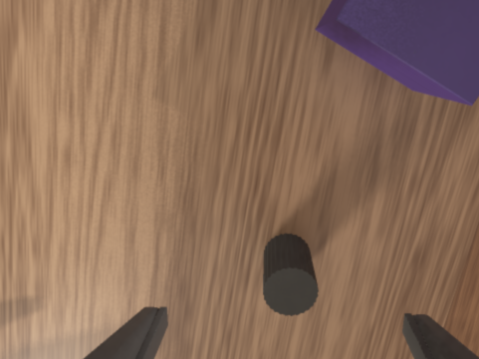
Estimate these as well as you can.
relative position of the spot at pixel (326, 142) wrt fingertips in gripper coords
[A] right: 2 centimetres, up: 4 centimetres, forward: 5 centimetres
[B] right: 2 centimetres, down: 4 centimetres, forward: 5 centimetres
A
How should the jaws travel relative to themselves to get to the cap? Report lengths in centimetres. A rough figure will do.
right: 0 centimetres, up: 0 centimetres, forward: 2 centimetres
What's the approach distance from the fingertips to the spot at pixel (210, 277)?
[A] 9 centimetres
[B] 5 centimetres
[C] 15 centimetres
B
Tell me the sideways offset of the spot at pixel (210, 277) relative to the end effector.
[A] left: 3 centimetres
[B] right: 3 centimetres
A
